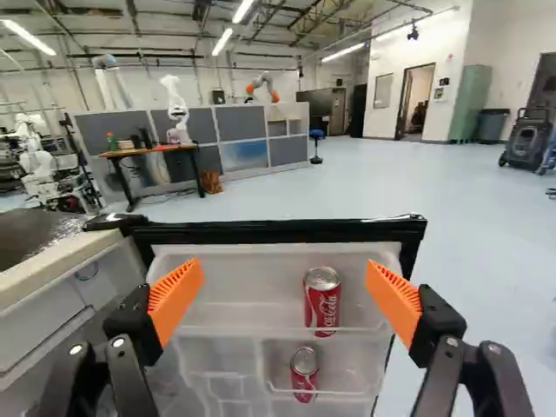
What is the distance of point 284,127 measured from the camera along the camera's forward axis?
379.8cm

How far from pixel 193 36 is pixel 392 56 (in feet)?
20.74

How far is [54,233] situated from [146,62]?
8.51m

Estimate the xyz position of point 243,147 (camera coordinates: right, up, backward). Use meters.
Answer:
(-0.739, 1.224, -3.598)

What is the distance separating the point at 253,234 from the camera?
0.32m

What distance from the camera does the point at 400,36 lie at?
600.6cm

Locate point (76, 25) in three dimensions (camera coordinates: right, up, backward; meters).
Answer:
(-5.476, 5.017, -5.017)

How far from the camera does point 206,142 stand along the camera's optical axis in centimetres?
327.9

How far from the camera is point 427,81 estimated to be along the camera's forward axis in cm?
598.5

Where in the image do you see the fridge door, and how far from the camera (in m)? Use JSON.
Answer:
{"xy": [278, 232], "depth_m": 0.317}

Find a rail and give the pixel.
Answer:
[358, 330]

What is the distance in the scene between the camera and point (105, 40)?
556.4 centimetres

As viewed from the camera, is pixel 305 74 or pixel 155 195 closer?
pixel 155 195

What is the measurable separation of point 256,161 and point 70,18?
650.2 cm

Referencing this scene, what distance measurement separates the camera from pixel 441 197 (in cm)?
246.1

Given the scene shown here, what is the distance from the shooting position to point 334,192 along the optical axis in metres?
2.87

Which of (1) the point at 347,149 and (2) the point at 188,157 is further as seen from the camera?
(1) the point at 347,149

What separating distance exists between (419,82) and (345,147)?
294.3 centimetres

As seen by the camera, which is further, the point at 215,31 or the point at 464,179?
the point at 215,31
